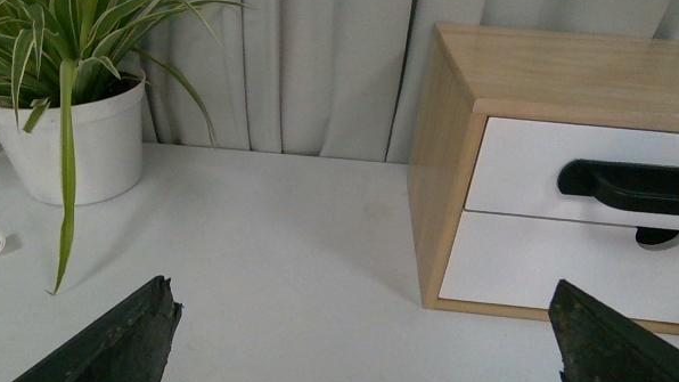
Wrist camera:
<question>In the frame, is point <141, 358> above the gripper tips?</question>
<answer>No.</answer>
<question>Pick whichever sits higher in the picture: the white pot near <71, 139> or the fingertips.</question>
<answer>The white pot near <71, 139>.</answer>
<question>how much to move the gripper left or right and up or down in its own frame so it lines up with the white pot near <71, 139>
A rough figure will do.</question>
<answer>Left: 23cm, down: 8cm.</answer>
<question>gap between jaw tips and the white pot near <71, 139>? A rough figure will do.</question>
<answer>39cm.</answer>
